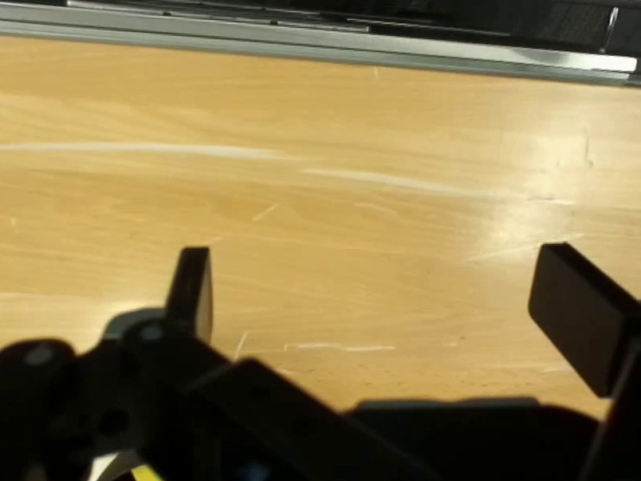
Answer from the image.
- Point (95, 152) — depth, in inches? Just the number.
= 13.2
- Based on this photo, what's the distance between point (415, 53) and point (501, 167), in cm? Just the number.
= 8.7
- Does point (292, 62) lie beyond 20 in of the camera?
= No
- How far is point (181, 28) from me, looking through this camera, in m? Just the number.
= 0.348
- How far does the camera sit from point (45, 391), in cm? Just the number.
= 9.1
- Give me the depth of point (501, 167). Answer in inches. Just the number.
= 14.3
